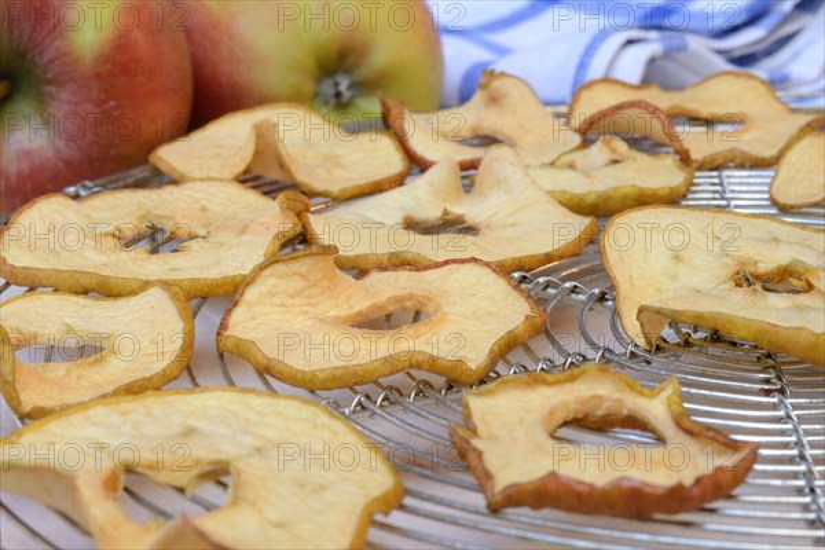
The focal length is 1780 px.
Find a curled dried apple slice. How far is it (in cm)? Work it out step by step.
Position in the image: (336, 307)
Edge pixels: (220, 326), (542, 318)
Apparent size = √((542 − 220)² + (326 − 318)²) = 322 px
Physical size ≈ 6.3 cm
Depth = focal length × physical size / apparent size = 1780 × 6.3 / 322 = 34.8 cm
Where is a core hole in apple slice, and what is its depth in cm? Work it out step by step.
Position in the image: (61, 351)
Edge pixels: (15, 356), (105, 347)
Apparent size = √((105 − 15)² + (356 − 347)²) = 90 px
Physical size ≈ 1.8 cm
Depth = focal length × physical size / apparent size = 1780 × 1.8 / 90 = 35.6 cm
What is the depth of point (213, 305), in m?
0.382
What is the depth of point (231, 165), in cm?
43.0
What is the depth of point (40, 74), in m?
0.434
